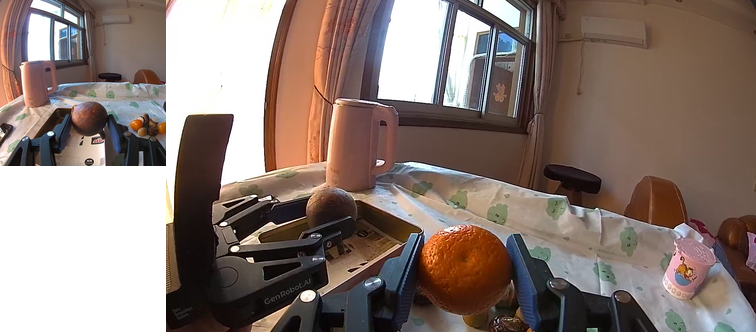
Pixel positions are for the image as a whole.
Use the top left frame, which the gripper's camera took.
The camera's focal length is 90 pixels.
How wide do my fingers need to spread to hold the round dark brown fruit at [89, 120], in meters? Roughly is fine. 0.05
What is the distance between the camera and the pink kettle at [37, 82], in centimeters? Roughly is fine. 36
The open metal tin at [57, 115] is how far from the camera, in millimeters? 279
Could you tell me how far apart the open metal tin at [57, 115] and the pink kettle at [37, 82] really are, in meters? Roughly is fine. 0.19
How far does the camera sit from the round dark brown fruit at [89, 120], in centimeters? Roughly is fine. 10
